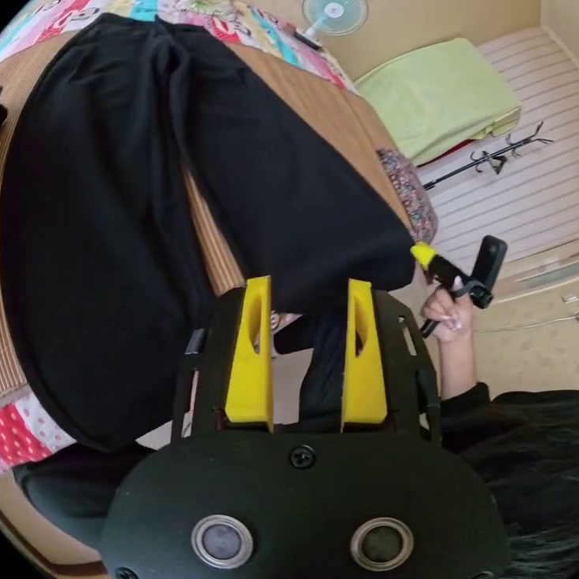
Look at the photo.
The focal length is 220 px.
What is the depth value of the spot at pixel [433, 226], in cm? Roughly 103.6cm.
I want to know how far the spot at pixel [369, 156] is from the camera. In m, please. Somewhere near 0.841m.
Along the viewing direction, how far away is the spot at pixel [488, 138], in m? Roughly 1.455m.
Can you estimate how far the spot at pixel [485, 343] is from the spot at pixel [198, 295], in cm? roughly 163.2cm
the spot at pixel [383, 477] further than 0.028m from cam yes
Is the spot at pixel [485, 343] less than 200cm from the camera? yes
